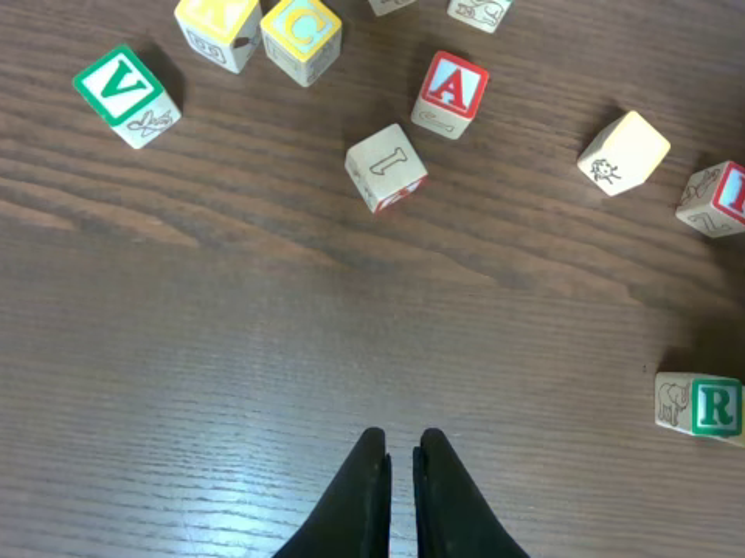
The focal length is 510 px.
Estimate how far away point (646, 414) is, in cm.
28.9
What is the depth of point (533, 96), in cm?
29.3
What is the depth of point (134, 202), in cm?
25.7
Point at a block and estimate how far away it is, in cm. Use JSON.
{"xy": [117, 84], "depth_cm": 23.0}
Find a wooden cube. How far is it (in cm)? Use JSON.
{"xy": [724, 200], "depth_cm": 27.1}
